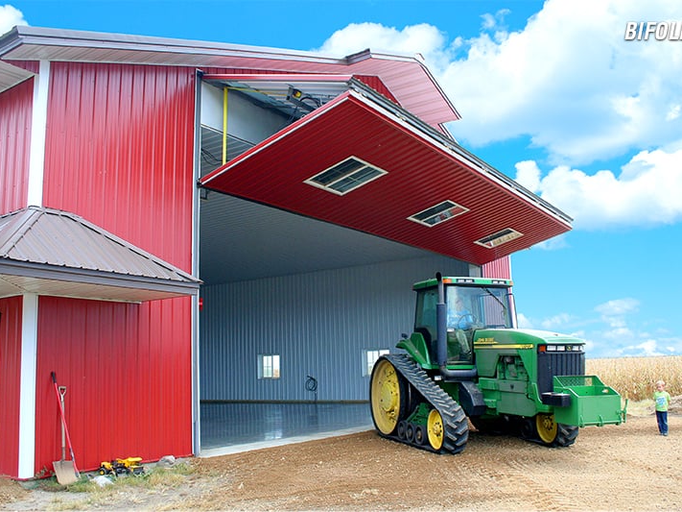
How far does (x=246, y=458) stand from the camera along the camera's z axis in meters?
9.40

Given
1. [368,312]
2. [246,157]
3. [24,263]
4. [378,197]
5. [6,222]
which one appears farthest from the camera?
[368,312]

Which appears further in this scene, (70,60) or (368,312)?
(368,312)

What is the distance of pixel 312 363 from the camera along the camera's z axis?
22.7 meters

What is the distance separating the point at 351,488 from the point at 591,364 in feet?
65.5

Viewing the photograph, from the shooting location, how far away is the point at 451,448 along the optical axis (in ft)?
29.5

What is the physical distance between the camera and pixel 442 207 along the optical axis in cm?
1287

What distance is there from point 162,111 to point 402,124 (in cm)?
367

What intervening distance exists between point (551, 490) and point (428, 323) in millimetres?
4106

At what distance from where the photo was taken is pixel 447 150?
10.4 metres

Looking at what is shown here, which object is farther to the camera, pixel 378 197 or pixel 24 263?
pixel 378 197

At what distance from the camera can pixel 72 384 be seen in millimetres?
8056

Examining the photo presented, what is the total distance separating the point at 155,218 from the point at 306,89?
3395 mm

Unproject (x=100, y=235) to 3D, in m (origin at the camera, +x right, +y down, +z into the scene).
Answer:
(-3.18, -0.27, 8.36)

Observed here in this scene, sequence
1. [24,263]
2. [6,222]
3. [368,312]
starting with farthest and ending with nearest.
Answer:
[368,312] > [6,222] > [24,263]

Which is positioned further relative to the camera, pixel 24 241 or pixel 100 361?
pixel 100 361

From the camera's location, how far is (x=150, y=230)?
30.5 ft

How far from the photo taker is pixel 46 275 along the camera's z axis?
6.85 meters

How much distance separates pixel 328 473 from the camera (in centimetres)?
822

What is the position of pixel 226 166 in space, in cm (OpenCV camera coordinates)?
(-177, -139, 986)

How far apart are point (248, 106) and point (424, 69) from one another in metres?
4.56

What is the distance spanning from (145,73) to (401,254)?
11.7 meters

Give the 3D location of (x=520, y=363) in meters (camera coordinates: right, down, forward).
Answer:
(2.56, 1.54, 9.13)
